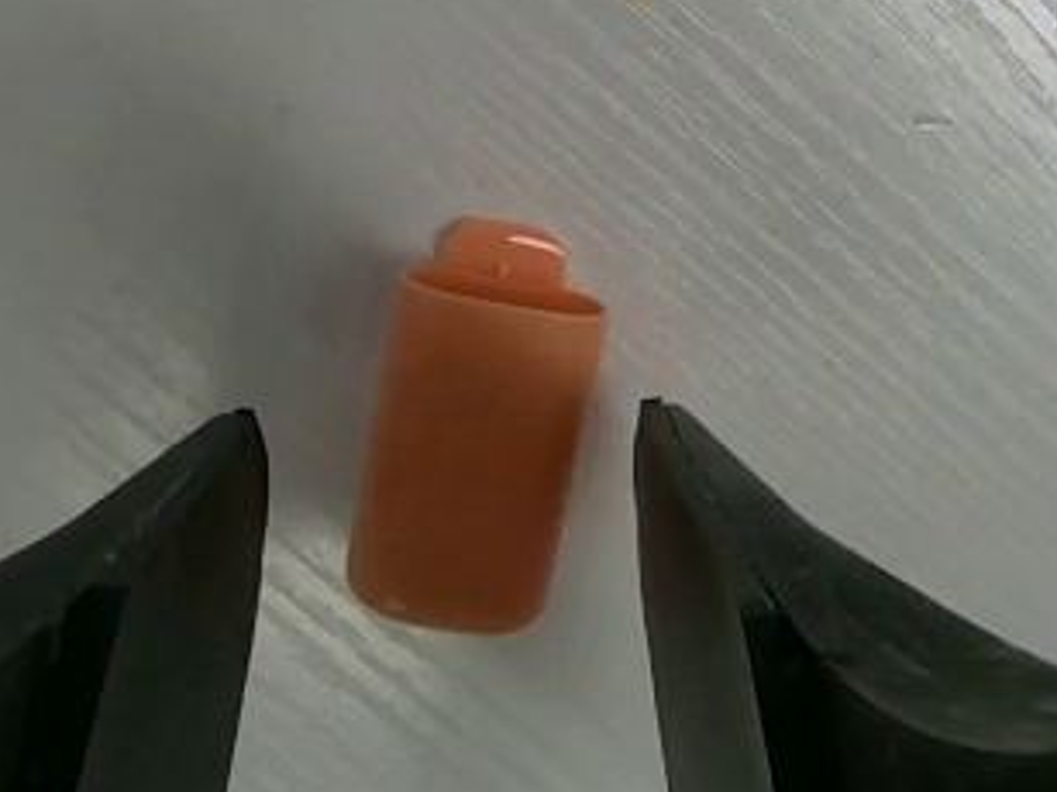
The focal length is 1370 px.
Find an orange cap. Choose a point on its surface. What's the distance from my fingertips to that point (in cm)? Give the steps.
Where the fingertips would meet: at (448, 437), depth ≈ 14.9 cm
Orange cap: at (494, 356), depth ≈ 14.9 cm
Ahead = object depth - fingertip depth = 14.9 - 14.9 = 0.0 cm
Right of the fingertips ≈ 0.5 cm
Down from the fingertips ≈ -0.9 cm
Straight-line distance = √(ahead² + right² + down²) = √(0.0² + 0.5² + (-0.9)²) = 1.0 cm
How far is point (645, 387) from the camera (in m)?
0.16
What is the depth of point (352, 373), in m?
0.16
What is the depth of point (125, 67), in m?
0.15
